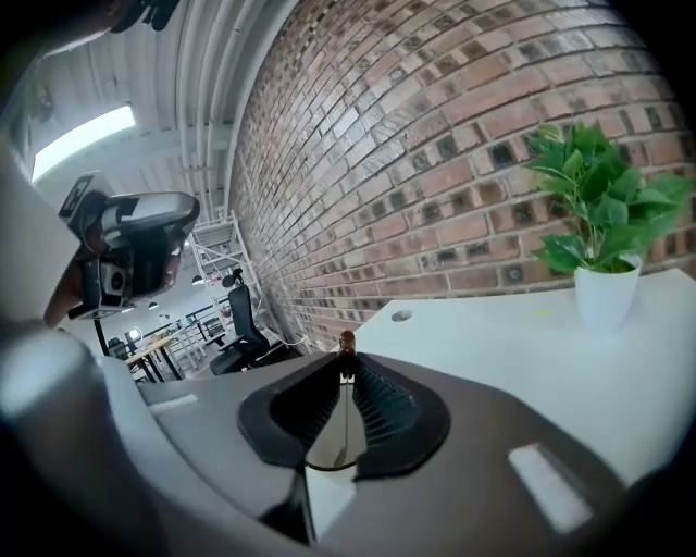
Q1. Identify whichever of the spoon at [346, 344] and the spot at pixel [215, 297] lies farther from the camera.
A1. spot at pixel [215, 297]

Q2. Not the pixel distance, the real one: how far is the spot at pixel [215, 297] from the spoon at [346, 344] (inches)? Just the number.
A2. 90.9

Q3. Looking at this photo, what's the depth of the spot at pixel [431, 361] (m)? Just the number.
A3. 0.239

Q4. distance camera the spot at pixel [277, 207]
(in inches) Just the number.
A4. 35.7

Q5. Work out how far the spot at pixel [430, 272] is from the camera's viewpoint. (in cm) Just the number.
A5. 41.3

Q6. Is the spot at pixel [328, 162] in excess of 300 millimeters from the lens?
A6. yes

